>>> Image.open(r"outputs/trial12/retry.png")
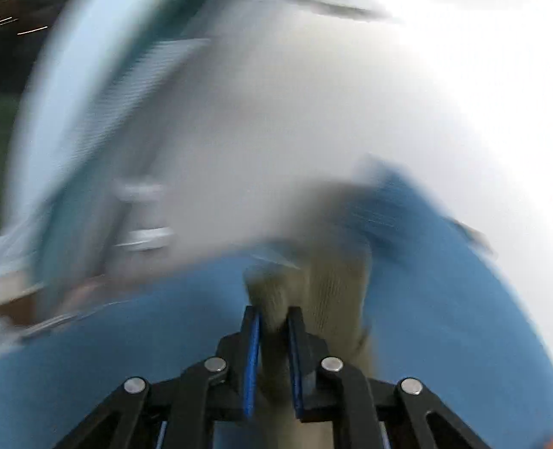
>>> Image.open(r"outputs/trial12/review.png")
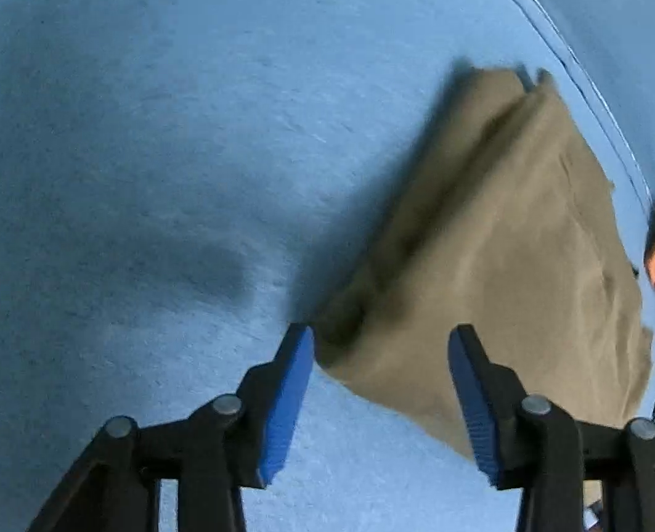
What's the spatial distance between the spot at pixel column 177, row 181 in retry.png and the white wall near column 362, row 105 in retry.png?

0.483m

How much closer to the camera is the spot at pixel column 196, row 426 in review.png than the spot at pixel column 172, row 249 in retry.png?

0.623m

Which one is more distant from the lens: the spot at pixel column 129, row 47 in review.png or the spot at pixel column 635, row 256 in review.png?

the spot at pixel column 635, row 256 in review.png

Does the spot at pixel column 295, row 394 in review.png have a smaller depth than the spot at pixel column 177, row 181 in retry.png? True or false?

true

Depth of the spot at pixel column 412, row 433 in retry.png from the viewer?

0.044m

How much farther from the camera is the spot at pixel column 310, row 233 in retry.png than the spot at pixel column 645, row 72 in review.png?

0.283m

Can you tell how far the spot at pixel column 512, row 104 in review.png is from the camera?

0.216m

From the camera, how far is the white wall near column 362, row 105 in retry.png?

0.487m

